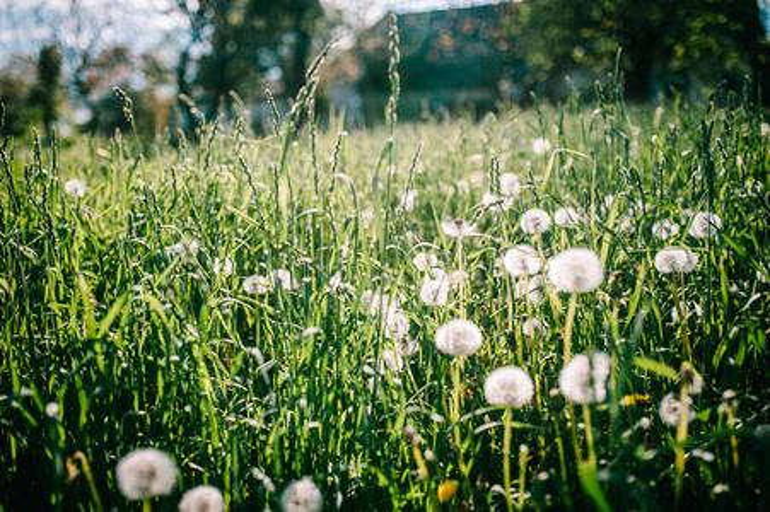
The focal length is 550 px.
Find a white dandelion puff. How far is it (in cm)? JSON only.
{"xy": [145, 475], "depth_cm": 39.9}
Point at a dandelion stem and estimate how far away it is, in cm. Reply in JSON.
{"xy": [569, 328], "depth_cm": 50.1}
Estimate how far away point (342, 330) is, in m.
0.640
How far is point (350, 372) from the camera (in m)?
0.594
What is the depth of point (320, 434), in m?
0.551
